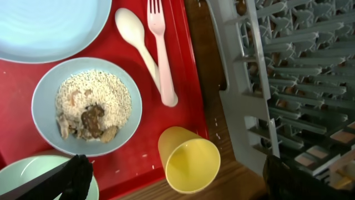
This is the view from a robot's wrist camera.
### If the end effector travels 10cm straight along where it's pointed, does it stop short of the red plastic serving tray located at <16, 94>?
Yes.

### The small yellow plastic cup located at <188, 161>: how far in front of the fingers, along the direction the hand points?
Around 13cm.

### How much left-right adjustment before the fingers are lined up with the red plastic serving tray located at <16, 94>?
20cm left.

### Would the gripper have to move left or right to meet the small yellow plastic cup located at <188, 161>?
Right.

